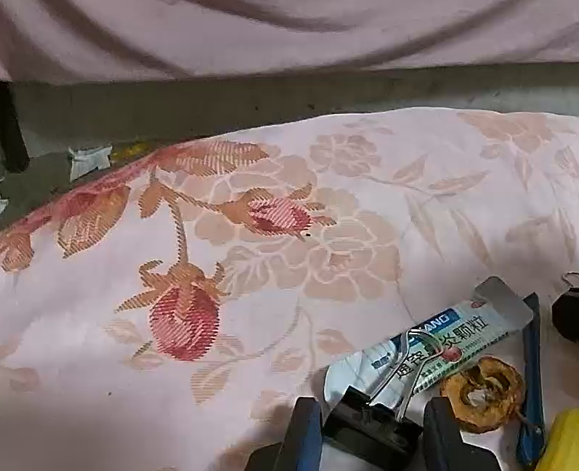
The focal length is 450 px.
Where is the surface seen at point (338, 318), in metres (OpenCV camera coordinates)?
(0.016, 0.028, 0.148)

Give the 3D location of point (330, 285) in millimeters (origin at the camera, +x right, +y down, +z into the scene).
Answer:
(15, 18, 161)

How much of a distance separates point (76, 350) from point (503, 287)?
0.509 feet

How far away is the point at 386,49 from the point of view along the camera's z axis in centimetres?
88.0

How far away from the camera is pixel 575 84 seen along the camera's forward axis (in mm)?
1010

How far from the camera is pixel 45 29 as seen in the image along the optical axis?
757mm

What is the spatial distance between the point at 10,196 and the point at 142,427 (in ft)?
3.697

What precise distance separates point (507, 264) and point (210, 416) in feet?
0.446

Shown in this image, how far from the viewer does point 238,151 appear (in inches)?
8.22

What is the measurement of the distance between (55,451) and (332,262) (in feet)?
0.389

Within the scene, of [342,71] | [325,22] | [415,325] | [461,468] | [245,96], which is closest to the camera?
[461,468]

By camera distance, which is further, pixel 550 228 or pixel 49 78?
pixel 49 78

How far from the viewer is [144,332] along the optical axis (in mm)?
139

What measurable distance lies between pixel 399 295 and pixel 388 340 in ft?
0.091

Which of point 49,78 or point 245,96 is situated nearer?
point 49,78

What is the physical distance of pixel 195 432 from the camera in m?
0.111

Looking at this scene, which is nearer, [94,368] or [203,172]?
[94,368]

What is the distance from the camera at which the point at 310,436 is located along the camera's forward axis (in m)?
0.099

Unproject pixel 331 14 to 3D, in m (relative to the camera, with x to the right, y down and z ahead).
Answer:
(0.068, -0.453, 0.832)

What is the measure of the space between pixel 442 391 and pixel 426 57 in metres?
0.936

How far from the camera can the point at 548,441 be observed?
10.0 cm

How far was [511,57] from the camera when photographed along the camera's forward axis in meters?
0.893

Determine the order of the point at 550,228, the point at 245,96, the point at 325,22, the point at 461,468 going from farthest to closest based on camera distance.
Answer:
the point at 245,96 > the point at 325,22 > the point at 550,228 > the point at 461,468
